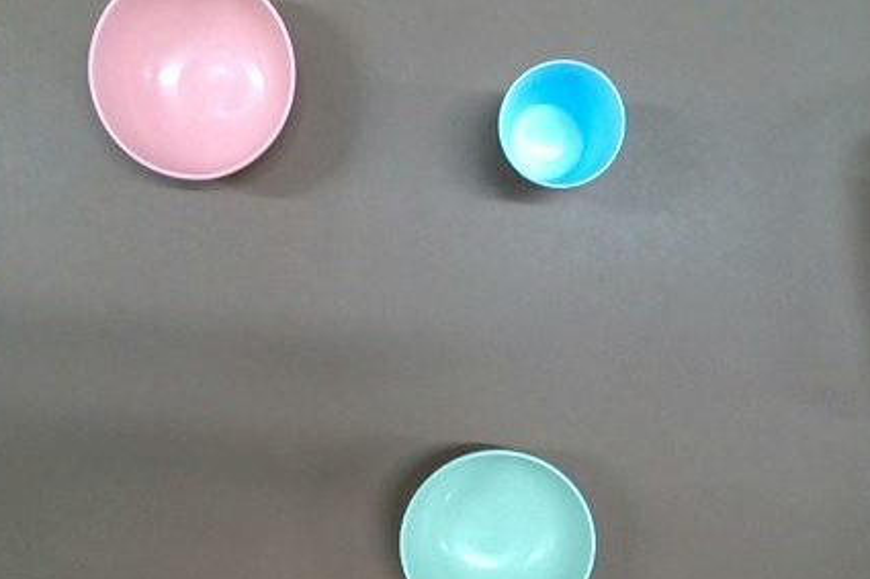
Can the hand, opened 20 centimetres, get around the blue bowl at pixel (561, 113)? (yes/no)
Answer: yes
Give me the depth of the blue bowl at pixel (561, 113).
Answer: 0.548 metres
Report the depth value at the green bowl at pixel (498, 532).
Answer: 0.595 metres
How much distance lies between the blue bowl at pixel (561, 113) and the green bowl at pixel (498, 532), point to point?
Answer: 0.307 metres
